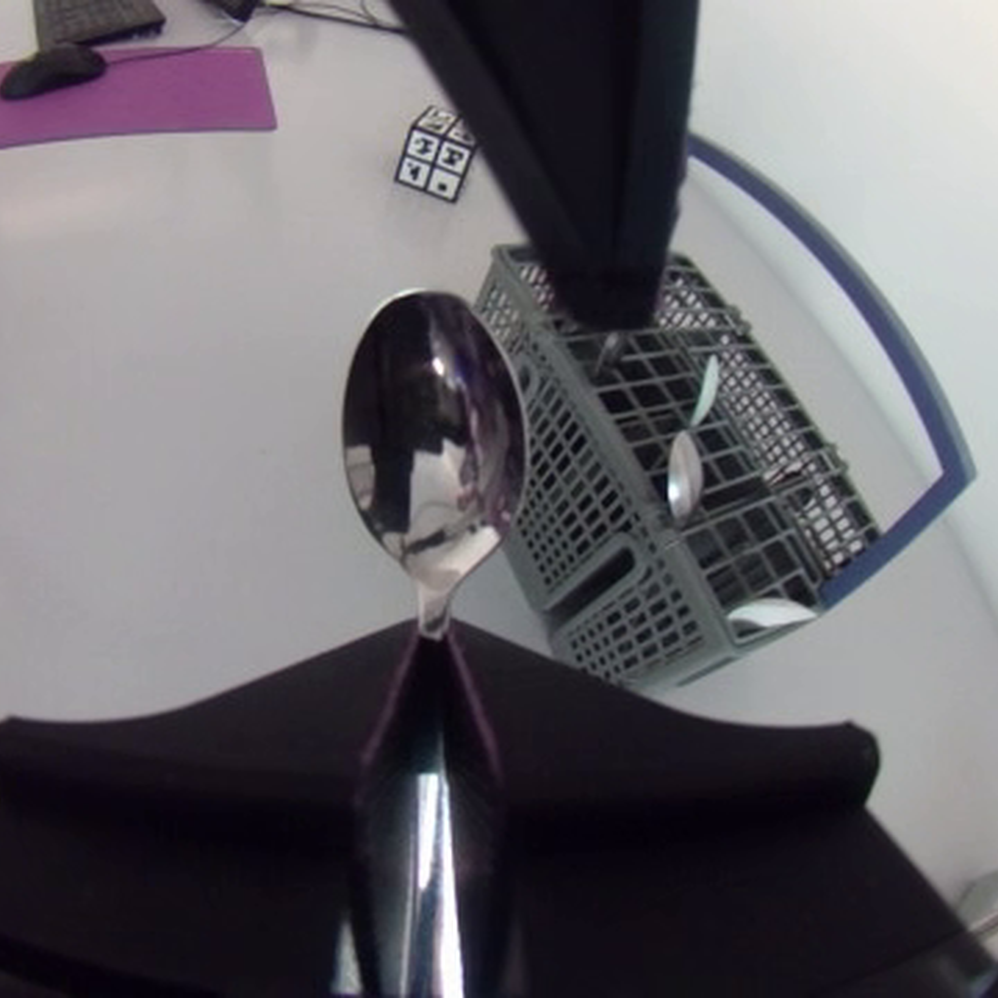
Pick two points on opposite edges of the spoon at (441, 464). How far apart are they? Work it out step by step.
Actual span ≈ 2.7 cm
Edge pixels: (345, 464), (525, 464)
Span in pixels = 525 − 345 = 180 px
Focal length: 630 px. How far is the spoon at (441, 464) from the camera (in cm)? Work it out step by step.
Depth = focal length × actual span / span in pixels = 630 × 2.7 / 180 = 9.4 cm
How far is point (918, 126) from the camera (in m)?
0.457
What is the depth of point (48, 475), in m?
0.287
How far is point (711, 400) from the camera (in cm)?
25.6
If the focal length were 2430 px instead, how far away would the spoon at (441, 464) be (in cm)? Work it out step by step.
Depth = focal length × actual span / span in pixels = 2430 × 2.7 / 180 = 36.5 cm
